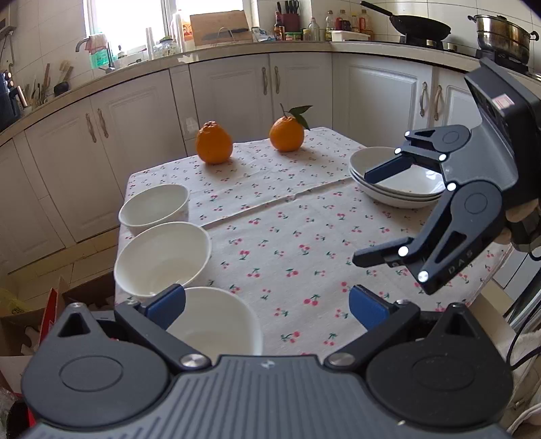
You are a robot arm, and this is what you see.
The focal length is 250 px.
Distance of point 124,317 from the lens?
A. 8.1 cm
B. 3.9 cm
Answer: A. 8.1 cm
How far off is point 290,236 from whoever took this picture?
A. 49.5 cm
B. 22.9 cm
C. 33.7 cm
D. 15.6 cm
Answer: C. 33.7 cm
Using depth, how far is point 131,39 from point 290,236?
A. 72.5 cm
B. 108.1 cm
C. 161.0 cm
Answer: C. 161.0 cm
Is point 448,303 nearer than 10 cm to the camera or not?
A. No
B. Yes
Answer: A. No
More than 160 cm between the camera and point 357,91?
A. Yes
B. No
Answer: B. No
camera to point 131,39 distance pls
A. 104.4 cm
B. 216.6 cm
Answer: A. 104.4 cm
